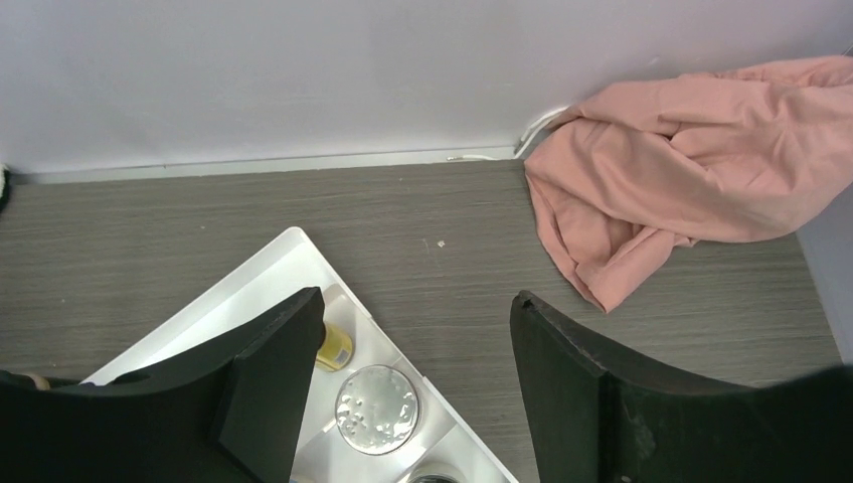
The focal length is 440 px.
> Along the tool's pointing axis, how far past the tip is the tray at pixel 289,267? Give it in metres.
0.215
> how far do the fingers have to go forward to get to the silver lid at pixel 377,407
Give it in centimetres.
2.2
